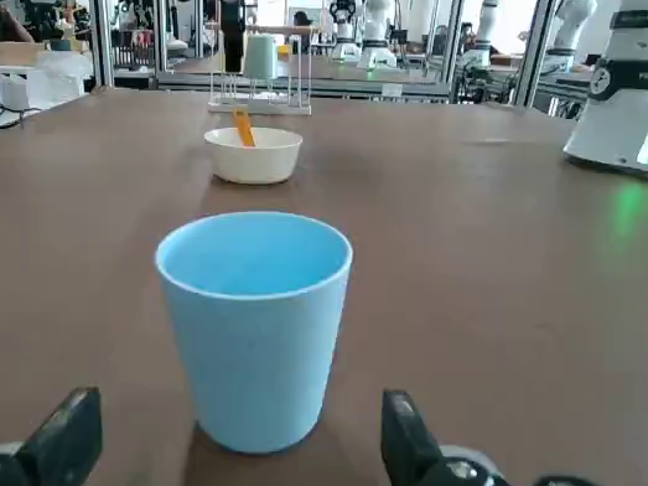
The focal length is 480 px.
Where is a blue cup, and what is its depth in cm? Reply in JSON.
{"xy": [255, 282], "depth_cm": 23.0}
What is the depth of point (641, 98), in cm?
64.3
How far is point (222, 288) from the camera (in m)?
0.224
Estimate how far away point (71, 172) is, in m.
0.575
